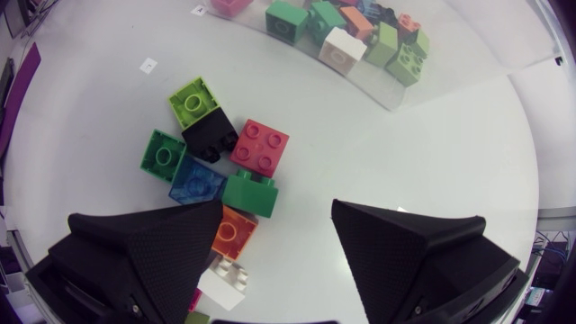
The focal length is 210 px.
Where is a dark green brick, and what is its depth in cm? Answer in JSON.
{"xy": [250, 194], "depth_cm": 12.0}
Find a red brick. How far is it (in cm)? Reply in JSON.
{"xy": [261, 147], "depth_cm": 13.6}
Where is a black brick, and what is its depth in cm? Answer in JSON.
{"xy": [209, 135], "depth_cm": 12.3}
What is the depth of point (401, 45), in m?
0.10
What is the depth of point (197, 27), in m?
0.17
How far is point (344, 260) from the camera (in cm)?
14.7
